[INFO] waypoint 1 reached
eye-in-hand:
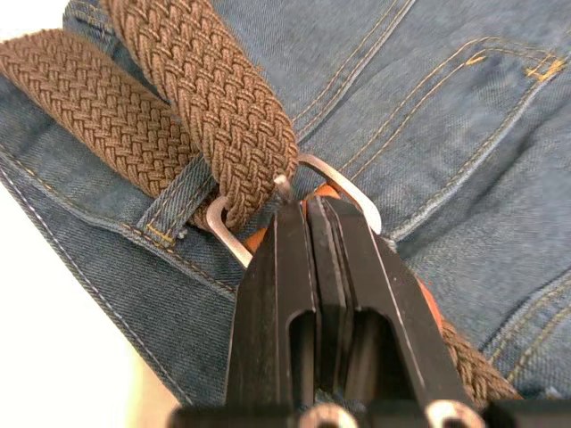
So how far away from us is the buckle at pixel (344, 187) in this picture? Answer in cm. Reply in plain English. The buckle at pixel (344, 187) sits 10.9 centimeters from the camera.
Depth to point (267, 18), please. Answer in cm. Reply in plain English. Point (267, 18) lies at roughly 18.3 centimeters from the camera.
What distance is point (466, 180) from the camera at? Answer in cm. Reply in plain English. Measured from the camera, point (466, 180) is 12.9 centimeters away.
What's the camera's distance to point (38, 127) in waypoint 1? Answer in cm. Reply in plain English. From the lens, point (38, 127) in waypoint 1 is about 16.1 centimeters away.
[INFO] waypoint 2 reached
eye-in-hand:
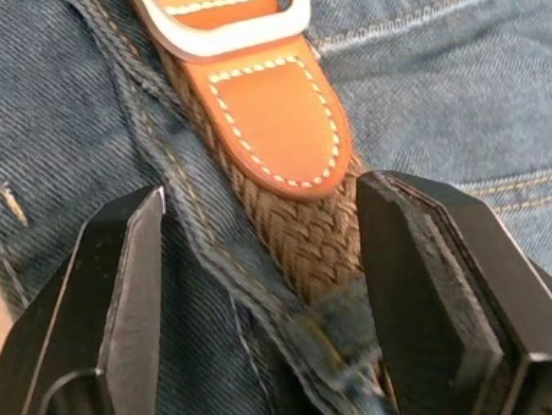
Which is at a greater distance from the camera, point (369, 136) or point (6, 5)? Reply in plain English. Of the two, point (369, 136) and point (6, 5), the farther is point (369, 136).
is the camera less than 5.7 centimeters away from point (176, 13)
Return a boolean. False
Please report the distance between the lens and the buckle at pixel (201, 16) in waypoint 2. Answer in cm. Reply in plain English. The depth of the buckle at pixel (201, 16) in waypoint 2 is 11.1 centimeters.
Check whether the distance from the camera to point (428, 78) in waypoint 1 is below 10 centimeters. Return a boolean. False
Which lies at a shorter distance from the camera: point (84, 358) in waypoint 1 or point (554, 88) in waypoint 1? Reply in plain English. Between point (84, 358) in waypoint 1 and point (554, 88) in waypoint 1, the one that comes first in depth is point (84, 358) in waypoint 1.
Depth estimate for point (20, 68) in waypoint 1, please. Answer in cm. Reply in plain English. In camera coordinates, point (20, 68) in waypoint 1 has a depth of 14.7 centimeters.
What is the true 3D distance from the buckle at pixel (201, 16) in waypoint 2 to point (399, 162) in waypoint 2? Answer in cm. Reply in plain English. Straight-line distance, the buckle at pixel (201, 16) in waypoint 2 to point (399, 162) in waypoint 2: 6.0 centimeters.
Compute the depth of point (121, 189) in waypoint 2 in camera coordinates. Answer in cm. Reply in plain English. The camera is separated from point (121, 189) in waypoint 2 by 10.7 centimeters.
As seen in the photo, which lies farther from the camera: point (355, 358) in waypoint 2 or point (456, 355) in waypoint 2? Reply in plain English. For point (355, 358) in waypoint 2 versus point (456, 355) in waypoint 2, the deeper object is point (355, 358) in waypoint 2.
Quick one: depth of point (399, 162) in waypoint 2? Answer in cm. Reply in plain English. Point (399, 162) in waypoint 2 has a depth from the camera of 14.0 centimeters.
